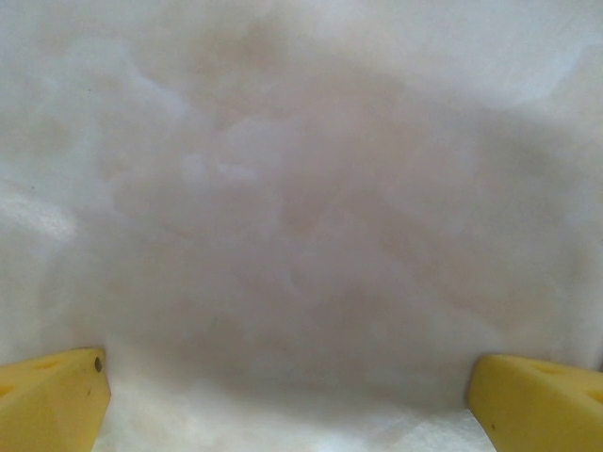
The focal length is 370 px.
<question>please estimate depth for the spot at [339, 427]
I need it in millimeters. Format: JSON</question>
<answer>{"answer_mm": 89}</answer>
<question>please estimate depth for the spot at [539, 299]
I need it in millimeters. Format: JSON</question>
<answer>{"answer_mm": 80}</answer>
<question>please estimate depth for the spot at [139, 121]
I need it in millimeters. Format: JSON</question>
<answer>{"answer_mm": 77}</answer>
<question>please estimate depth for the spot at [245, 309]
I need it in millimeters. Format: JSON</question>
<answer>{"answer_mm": 84}</answer>
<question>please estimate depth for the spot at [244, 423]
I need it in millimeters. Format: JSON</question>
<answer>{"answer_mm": 90}</answer>
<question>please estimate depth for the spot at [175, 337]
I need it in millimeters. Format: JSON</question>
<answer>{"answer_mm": 86}</answer>
